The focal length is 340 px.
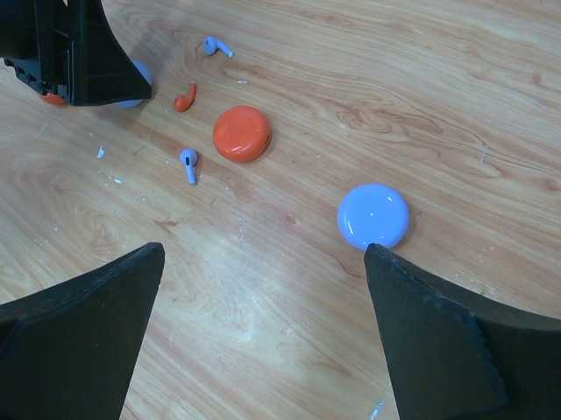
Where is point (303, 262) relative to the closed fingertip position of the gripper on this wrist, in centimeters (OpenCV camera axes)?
(2.6, 2.2, 11.1)

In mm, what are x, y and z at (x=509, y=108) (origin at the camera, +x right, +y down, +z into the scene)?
(172, -74, 250)

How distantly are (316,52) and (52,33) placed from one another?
0.683 feet

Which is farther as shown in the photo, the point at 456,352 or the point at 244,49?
the point at 244,49

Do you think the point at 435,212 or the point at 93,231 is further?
the point at 93,231

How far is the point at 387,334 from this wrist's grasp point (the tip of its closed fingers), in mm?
59

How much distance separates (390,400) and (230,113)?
9.65 inches

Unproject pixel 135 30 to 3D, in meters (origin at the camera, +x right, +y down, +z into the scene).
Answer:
(-0.159, -0.199, 0.377)

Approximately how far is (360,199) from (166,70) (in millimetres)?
244

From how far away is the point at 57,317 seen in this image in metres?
0.08

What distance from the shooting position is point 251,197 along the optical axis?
286mm

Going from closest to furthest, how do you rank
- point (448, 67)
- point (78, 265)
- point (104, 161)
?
point (448, 67) < point (78, 265) < point (104, 161)

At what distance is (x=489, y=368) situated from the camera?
0.07 metres

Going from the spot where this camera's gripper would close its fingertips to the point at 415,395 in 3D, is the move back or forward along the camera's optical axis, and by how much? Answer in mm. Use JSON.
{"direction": "back", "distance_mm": 50}

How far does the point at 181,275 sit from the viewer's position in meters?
0.28

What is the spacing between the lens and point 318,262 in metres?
0.26

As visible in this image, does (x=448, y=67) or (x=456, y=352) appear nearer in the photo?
(x=456, y=352)

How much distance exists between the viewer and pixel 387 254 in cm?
13.2

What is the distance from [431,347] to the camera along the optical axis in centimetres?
9.0

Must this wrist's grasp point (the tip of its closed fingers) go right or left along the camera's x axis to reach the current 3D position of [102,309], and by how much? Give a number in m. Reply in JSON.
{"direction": "left", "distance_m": 0.045}

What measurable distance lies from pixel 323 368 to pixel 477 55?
26.7 cm

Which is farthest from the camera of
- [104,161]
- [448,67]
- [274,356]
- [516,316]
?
[104,161]

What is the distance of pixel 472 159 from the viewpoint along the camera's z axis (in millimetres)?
248

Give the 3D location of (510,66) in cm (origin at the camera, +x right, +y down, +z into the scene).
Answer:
(17.8, -10.9, 25.9)

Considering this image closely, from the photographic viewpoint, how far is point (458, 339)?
77 millimetres

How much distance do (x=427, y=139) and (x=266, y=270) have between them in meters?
0.16

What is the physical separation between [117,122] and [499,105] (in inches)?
13.50
